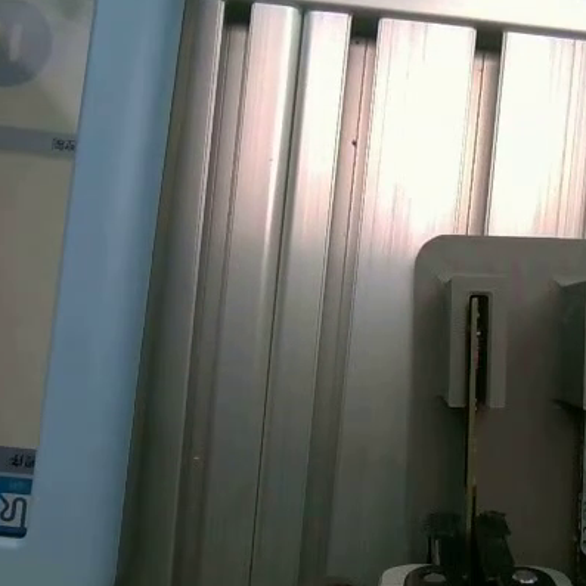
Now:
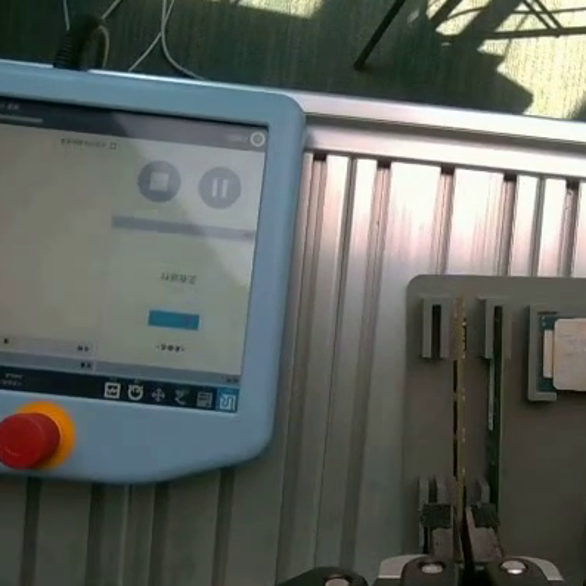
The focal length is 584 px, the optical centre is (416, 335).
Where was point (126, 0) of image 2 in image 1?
out of view
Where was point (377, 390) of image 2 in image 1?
[351, 471]
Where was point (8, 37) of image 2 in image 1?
out of view
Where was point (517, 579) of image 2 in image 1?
on the gripper
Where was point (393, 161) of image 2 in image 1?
[383, 18]
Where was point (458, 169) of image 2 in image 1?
[510, 33]
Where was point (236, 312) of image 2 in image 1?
[34, 312]
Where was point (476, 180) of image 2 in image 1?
[544, 58]
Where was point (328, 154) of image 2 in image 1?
[255, 3]
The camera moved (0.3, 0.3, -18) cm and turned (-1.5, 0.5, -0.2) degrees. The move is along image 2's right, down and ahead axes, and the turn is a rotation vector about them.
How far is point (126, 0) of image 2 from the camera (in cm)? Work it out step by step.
Match in image 1: out of view, so can't triangulate
Depth by eye ≈ 113.6 cm
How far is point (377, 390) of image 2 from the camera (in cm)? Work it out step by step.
Match in image 1: (351, 471)
Lens distortion: small
Without the rotation = (351, 471) rotated by (1.5, -0.5, 0.2) degrees = (346, 455)
Disparity in y = 455 − 390 = 65 px
Pixels from centre = 455 − 335 = 120 px
Depth = (focal length × move down − pixels from centre × move ahead) / disparity = (584 × 0.3 − 120 × (-18)) / 65 = (175.2 − (-2160)) / 65 = 2335.2 / 65 = 35.9 cm
